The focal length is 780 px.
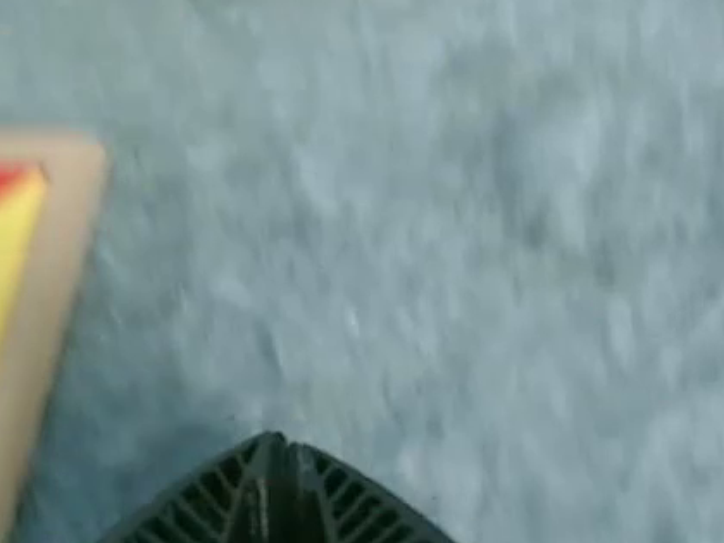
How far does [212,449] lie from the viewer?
0.16 meters

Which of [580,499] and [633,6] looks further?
[633,6]

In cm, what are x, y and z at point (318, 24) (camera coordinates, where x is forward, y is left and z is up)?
(19.7, 1.1, 6.1)

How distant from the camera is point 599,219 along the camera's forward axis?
0.549ft

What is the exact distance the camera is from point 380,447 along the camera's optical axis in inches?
6.09

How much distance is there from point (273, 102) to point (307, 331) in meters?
0.06

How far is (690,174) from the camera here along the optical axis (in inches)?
6.65

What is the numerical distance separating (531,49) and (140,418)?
0.12 metres

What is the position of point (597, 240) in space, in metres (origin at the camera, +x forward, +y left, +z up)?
(0.166, -0.049, 0.006)

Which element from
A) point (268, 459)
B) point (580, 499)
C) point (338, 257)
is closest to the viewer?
point (268, 459)

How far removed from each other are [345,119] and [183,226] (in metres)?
0.05

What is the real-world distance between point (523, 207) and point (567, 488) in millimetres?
60

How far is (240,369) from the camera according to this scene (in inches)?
6.46

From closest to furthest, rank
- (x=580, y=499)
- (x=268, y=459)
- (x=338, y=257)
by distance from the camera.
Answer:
(x=268, y=459) → (x=580, y=499) → (x=338, y=257)

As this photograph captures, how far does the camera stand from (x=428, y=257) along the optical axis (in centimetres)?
16.9

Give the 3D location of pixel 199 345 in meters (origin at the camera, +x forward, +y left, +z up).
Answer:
(0.167, 0.035, -0.016)

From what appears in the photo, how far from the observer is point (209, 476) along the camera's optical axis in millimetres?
114

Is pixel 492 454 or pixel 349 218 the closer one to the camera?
pixel 492 454

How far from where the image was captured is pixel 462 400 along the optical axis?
156mm

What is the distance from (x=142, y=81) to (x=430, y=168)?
3.06 inches

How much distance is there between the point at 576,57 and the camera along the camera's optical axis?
7.25 inches

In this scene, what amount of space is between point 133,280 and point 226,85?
54 millimetres

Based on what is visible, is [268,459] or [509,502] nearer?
[268,459]
